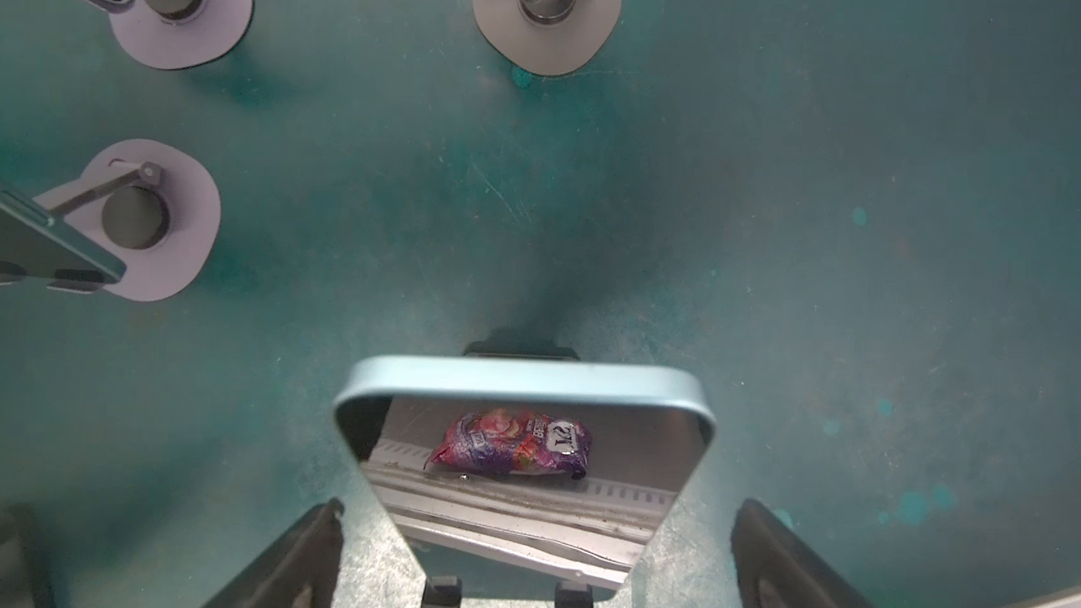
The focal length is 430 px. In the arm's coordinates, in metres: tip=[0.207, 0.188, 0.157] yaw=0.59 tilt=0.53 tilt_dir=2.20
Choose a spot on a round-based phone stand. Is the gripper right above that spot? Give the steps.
Round-based phone stand: at (552, 45)
Where the gripper would land: (539, 399)
Error right in the image ≈ 0.006 m
Error up in the image ≈ 0.193 m
Image right, in the arm's axes = (cos(yaw), sin(yaw)) = (cos(0.59), sin(0.59)) = (0.831, 0.556)
Image up, in the arm's axes = (-sin(yaw), cos(yaw)) = (-0.556, 0.831)
Move = error right × image right + error up × image up = 0.006 × (0.831, 0.556) + 0.193 × (-0.556, 0.831) = (-0.102, 0.164) m
Target = tip + move = (0.207, 0.188) + (-0.102, 0.164) = (0.105, 0.352) m
Length of the move = √((-0.102)² + 0.164²) = 0.193 m
Lined up (within 0.02 m)? 0.193 ≥ 0.02, so no
